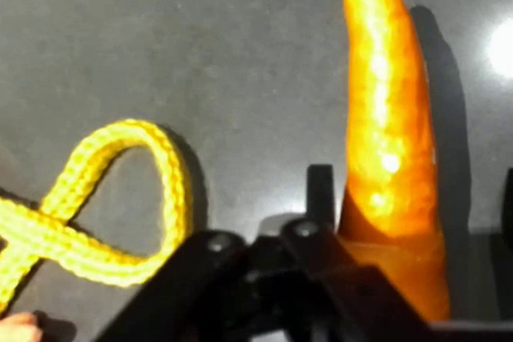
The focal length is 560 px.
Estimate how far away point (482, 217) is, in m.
0.195
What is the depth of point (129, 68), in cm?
24.0
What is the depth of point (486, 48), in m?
0.207
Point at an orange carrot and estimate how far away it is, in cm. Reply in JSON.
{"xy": [385, 97], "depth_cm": 15.9}
